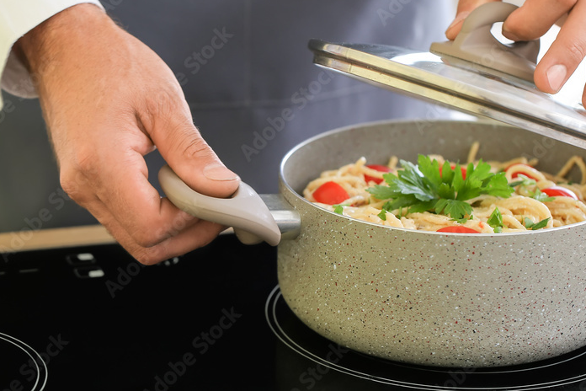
Give the true size of the parsley sprig at <439, 187> along its longest axis. Spell it out.
Three inches

Measure the cooking pot at <466, 268> to the pot lid at <481, 83>, straight line. Spell it out.
Four inches

Tell me the distance between the camera and the cooking pot at <466, 268>. Spell it out.
Twenty-four inches

